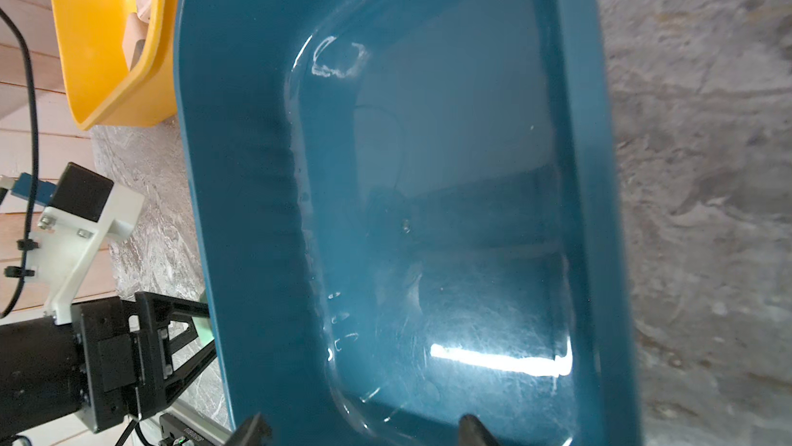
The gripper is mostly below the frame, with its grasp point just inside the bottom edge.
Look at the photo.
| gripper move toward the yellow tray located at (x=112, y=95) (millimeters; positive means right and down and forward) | -176, -78, 180 |
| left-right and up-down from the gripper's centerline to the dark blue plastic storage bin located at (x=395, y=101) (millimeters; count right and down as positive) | 13, -78 |
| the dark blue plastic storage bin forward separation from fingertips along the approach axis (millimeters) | 108 |
